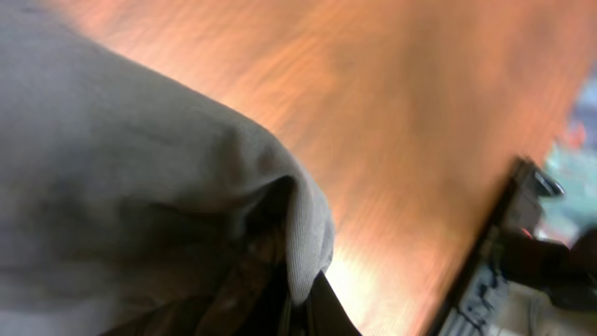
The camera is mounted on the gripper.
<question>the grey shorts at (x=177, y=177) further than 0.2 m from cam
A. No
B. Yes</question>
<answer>B</answer>
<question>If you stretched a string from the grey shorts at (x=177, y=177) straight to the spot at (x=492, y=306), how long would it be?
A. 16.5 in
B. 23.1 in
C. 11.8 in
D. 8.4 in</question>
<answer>A</answer>
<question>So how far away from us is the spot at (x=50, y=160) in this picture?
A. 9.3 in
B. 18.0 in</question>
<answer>A</answer>
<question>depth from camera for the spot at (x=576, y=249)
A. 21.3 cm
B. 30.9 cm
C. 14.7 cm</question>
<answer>B</answer>
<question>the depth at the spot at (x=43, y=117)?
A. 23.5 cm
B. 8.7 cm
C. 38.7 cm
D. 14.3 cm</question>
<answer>A</answer>
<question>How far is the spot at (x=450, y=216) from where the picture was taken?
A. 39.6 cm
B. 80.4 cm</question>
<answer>A</answer>
